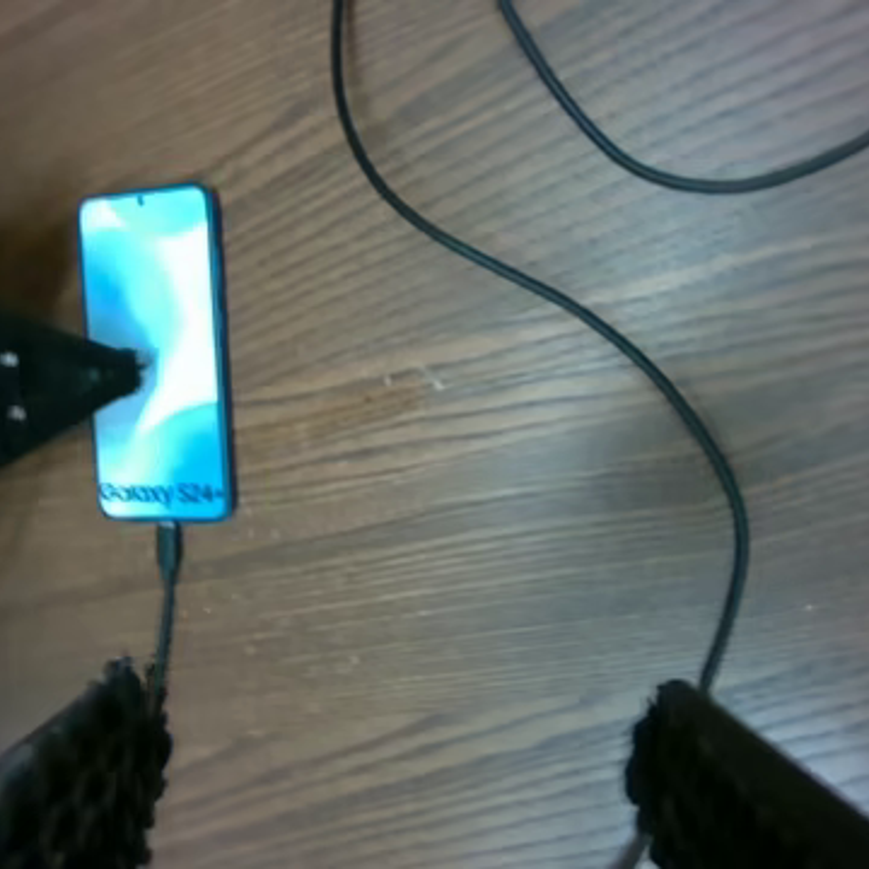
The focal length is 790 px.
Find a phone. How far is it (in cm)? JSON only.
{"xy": [153, 293], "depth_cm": 37.0}
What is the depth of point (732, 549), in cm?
31.1
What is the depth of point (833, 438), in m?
0.297
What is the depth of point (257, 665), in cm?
38.1
